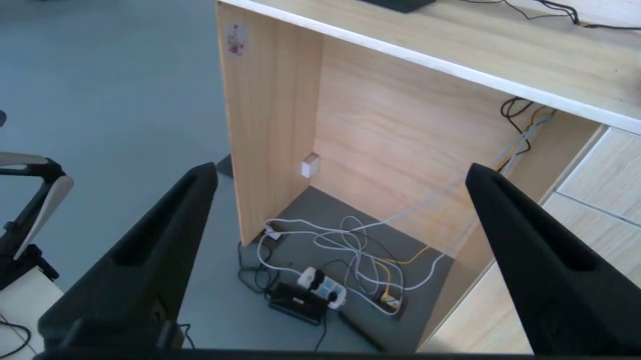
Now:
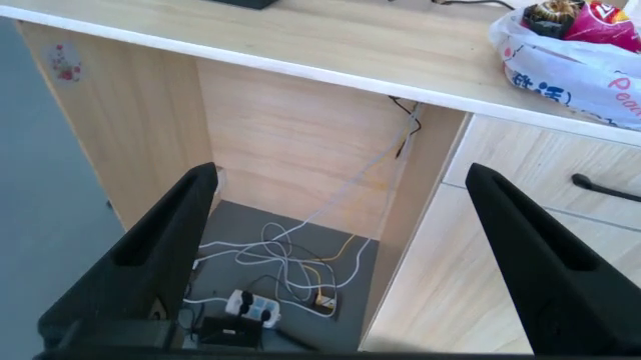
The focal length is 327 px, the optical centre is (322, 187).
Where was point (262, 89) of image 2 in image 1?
[376, 89]
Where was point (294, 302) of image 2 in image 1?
[360, 293]
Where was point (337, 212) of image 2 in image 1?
[417, 219]
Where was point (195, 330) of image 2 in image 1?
[269, 291]
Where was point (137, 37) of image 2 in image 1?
[308, 23]
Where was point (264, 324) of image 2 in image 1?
[330, 304]
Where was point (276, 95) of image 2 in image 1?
[388, 96]
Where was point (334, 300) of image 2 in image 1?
[398, 301]
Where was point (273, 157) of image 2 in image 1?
[369, 154]
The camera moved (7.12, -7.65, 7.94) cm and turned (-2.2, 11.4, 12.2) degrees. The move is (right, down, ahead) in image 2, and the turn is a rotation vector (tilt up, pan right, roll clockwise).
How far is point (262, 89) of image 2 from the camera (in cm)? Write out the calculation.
Same point in image 1: (376, 89)
Lens distortion: small
With the camera's turn undone = (376, 89) rotated by (2.2, -11.4, -12.2) degrees = (288, 74)
Disparity in x = 288 - 262 = 26 px
Pixels from centre = 288 - 322 = -34 px
Depth = (focal length × move right - pixels from centre × move ahead) / disparity = (327 × 7.12 - (-34) × 7.94) / 26 = (2328.24 - (-269.96)) / 26 = 2598.2 / 26 = 99.9 cm
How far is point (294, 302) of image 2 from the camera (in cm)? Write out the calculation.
Same point in image 1: (360, 293)
Lens distortion: small
With the camera's turn undone = (360, 293) rotated by (2.2, -11.4, -12.2) degrees = (315, 275)
Disparity in y = 275 - 302 = -27 px
Pixels from centre = 275 - 187 = 88 px
Depth = (focal length × move down - pixels from centre × move ahead) / disparity = (327 × (-7.65) - 88 × 7.94) / (-27) = (-2501.55 - 698.72) / (-27) = -3200.27 / (-27) = 118.5 cm
